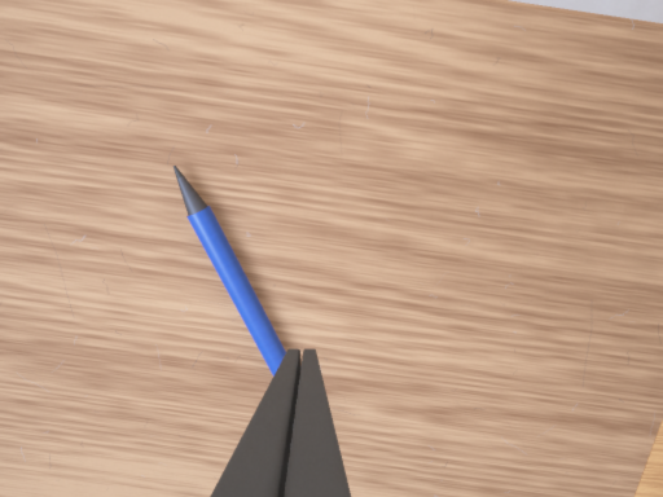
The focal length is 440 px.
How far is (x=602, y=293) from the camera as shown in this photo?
0.653 feet

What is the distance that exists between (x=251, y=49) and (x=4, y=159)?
117mm

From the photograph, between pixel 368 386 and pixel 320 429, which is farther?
pixel 368 386

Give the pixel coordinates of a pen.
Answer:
[231, 273]

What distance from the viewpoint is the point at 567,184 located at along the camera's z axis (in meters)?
0.184

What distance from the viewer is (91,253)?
200 millimetres

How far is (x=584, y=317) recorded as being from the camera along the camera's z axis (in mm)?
203

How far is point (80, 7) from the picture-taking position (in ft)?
0.550

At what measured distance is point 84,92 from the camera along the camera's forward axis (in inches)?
6.99

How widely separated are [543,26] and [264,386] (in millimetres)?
198

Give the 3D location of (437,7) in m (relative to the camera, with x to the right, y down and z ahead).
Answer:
(0.040, -0.090, 0.164)

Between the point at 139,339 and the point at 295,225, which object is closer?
the point at 295,225

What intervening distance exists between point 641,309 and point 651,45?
11.3cm

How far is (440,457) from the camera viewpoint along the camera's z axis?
0.760ft

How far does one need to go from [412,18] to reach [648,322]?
0.565 feet

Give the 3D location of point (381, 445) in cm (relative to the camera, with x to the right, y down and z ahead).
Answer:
(2.6, 10.4, 23.0)

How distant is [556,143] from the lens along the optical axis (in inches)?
7.03

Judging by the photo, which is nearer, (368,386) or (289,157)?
(289,157)
